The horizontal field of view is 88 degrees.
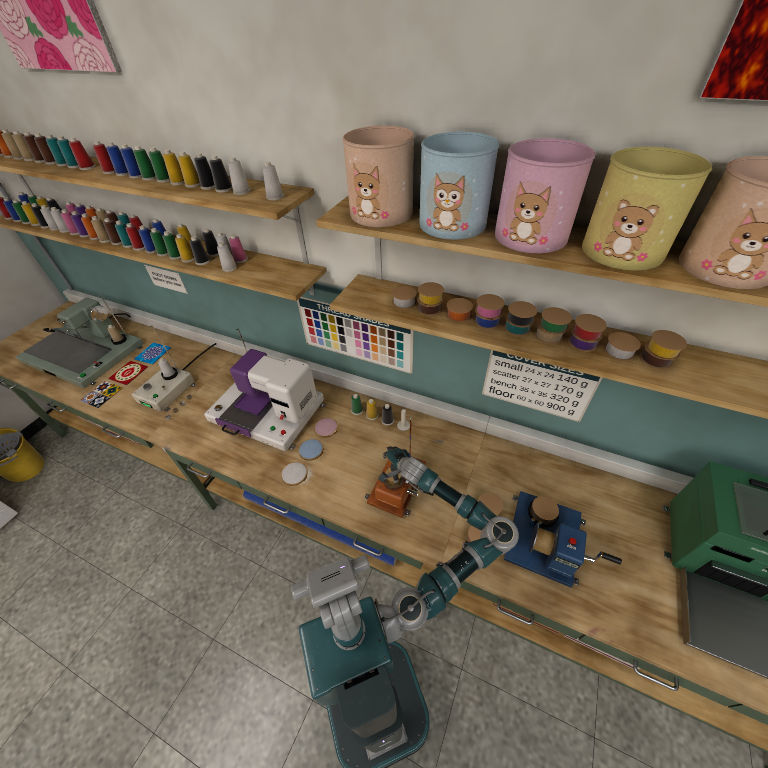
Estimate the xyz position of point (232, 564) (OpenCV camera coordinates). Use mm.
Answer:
(-883, 1052, 2306)

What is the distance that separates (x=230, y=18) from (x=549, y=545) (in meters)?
1.968

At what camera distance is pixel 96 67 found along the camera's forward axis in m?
1.468

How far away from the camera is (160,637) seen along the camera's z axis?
206.1 centimetres

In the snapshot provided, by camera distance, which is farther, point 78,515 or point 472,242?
point 78,515

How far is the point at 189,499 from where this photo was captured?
2606 millimetres

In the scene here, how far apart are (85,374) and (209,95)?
5.371ft

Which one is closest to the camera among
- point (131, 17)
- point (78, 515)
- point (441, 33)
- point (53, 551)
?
point (441, 33)

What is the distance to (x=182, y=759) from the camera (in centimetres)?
173.4

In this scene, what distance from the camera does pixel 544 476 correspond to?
1715mm

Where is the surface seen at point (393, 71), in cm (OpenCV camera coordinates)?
(2.7, -87.2, 110.4)

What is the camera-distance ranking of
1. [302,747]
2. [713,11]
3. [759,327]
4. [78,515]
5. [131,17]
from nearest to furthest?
[713,11] → [759,327] → [131,17] → [302,747] → [78,515]

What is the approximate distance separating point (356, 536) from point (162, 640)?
51.67 inches

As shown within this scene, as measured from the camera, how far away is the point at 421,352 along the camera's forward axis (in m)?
1.791

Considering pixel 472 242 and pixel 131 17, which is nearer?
pixel 472 242

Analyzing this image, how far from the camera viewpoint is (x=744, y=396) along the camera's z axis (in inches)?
43.58

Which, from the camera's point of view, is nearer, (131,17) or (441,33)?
(441,33)

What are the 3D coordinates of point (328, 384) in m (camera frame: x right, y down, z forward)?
(-0.301, 0.003, 2.149)

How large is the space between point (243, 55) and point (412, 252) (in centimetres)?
80.4

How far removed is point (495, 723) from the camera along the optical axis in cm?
177.9

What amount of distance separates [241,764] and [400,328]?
2.016 metres

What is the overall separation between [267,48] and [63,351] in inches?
82.49

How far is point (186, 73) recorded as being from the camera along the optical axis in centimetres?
136.3
